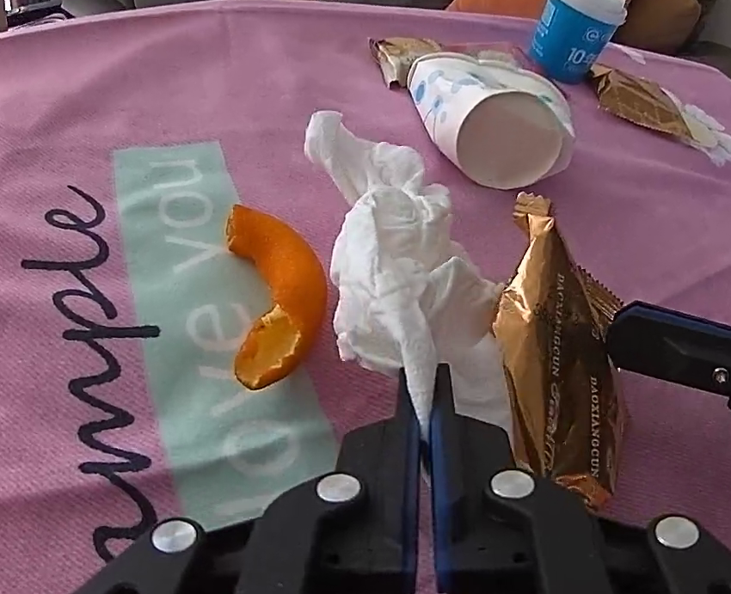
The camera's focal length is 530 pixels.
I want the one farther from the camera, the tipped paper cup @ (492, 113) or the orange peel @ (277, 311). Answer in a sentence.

My answer is the tipped paper cup.

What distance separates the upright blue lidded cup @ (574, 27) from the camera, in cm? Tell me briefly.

Around 28.7 cm.

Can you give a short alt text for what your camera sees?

A black gripper reaches over a pink cloth strewn with orange peel, crumpled tissue, wrappers and cups.

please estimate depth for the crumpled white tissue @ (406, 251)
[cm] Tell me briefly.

Somewhere near 13.1 cm.

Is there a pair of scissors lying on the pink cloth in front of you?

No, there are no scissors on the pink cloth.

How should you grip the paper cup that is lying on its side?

Gently, so it isn't crushed.

